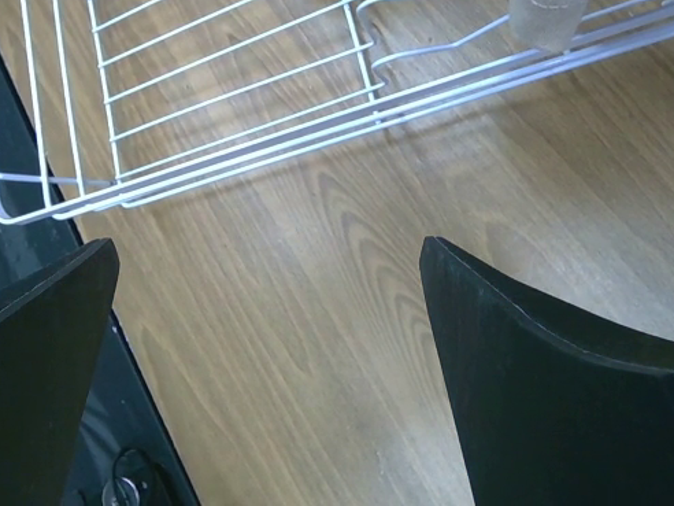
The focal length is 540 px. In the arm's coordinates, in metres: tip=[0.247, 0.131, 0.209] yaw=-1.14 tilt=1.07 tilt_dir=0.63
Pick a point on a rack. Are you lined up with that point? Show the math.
Rack: pixel (186, 54)
Spot straight below the gripper: (389, 259)
Error right in the picture: about -0.142 m
Error up in the picture: about 0.153 m
Picture right, in the arm's axes = (cos(yaw), sin(yaw)) = (cos(-1.14), sin(-1.14)) = (0.418, -0.909)
Picture up, in the arm's axes = (-sin(yaw), cos(yaw)) = (0.909, 0.418)
Move = error right * picture right + error up * picture up = -0.142 * (0.418, -0.909) + 0.153 * (0.909, 0.418) = (0.080, 0.193) m
New position = tip + move = (0.247, 0.131) + (0.080, 0.193) = (0.327, 0.324) m
Distance to move = sqrt(0.080^2 + 0.193^2) = 0.209 m
Lined up (within 0.02 m)? 0.209 >= 0.02, so no
